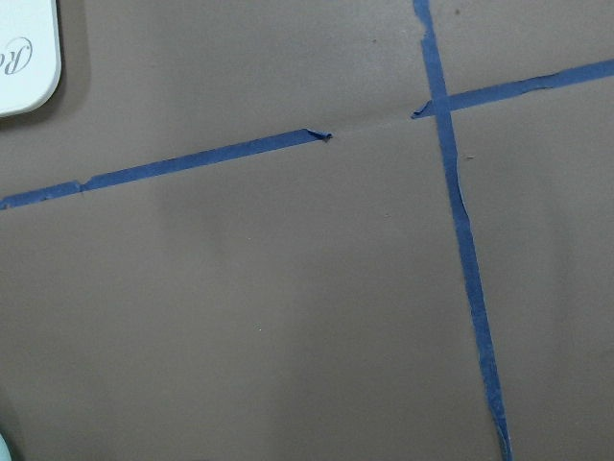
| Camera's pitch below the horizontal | 79° |
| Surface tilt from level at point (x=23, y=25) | 1° |
